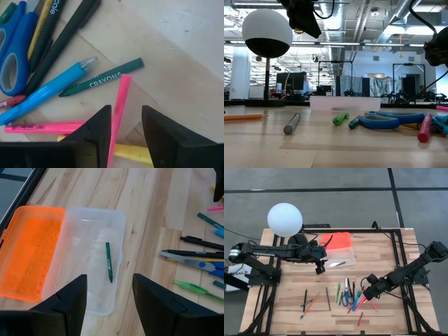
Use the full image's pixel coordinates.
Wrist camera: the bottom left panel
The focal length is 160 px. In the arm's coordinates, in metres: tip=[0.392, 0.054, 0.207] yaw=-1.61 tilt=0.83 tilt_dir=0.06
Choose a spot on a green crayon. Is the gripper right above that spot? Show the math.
Green crayon: pixel (109, 261)
Spot straight below the gripper: (115, 315)
Gap right in the picture ≈ -0.006 m
Gap up in the picture ≈ 0.105 m
Picture right, in the arm's axes = (cos(yaw), sin(yaw)) = (cos(-1.61), sin(-1.61)) = (-0.039, -0.999)
Picture up, in the arm's axes = (-sin(yaw), cos(yaw)) = (0.999, -0.039)
Move = gap right × picture right + gap up × picture up = -0.006 × (-0.039, -0.999) + 0.105 × (0.999, -0.039) = (0.105, 0.002) m
Target = tip + move = (0.392, 0.054) + (0.105, 0.002) = (0.497, 0.056) m
Distance to move = √(0.105² + 0.002²) = 0.105 m
Lined up (within 0.02 m)? 0.105 ≥ 0.02, so no
